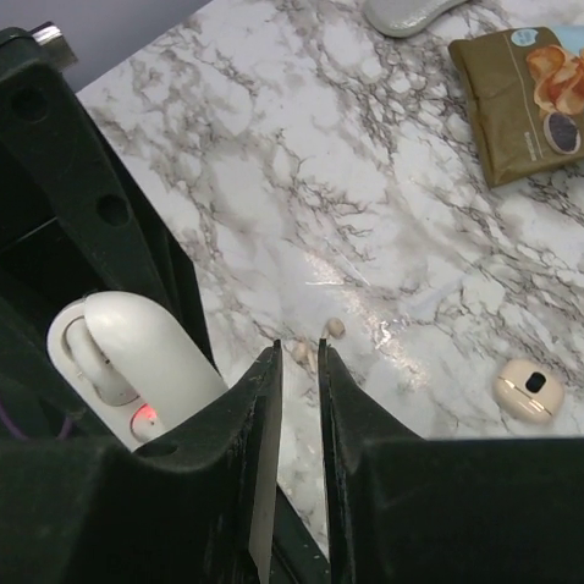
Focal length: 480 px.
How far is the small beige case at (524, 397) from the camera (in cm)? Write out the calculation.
Real size: about 4.5 cm
Edge pixels: (516, 415), (540, 367)
Size in pixels = sqrt((540 - 516)^2 + (415 - 367)^2) = 54 px
Depth = focal length * real size / size in pixels = 480 * 4.5 / 54 = 40.0 cm
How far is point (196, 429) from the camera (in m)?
0.084
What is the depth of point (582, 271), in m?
0.444
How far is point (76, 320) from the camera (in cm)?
13.3
